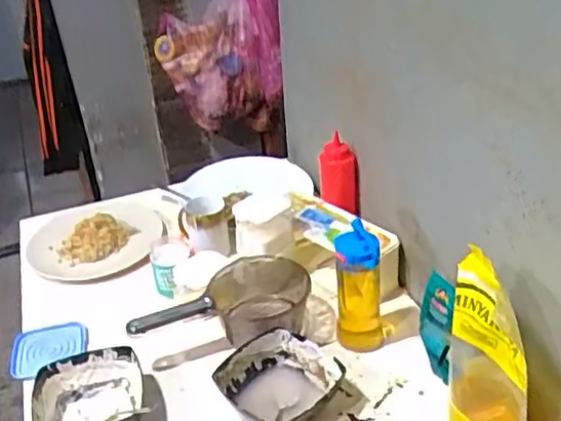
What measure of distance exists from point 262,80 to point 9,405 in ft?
4.213

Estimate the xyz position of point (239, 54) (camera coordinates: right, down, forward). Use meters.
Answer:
(-0.131, -0.496, 2.022)

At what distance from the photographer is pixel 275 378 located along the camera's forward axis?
34.33 inches

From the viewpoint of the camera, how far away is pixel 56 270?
114.6cm

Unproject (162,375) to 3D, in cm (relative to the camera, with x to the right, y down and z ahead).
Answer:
(-17.1, 23.9, 91.5)

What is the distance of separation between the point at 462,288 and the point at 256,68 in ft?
5.012

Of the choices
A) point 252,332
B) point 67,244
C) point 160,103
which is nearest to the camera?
point 252,332

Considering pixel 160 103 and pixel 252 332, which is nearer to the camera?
pixel 252 332

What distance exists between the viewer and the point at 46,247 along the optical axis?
1176 millimetres

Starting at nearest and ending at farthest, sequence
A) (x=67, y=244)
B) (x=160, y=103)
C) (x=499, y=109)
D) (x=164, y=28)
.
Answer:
(x=499, y=109) → (x=67, y=244) → (x=164, y=28) → (x=160, y=103)

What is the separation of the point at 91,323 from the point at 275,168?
0.524m

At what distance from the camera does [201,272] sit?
100.8cm

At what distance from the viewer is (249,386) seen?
2.794 ft

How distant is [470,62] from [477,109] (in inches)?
3.30

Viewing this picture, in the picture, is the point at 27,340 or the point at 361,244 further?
the point at 27,340

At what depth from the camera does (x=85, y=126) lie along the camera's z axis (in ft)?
6.864

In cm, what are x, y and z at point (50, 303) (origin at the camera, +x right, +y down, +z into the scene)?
(-39.7, 16.0, 108.3)

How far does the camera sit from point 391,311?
3.341 feet

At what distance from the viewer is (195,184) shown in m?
1.402

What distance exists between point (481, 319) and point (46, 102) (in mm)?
1995

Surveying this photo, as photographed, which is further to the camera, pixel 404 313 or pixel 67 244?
pixel 67 244

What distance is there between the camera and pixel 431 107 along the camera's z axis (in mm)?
893

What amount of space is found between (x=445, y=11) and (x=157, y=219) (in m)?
0.644
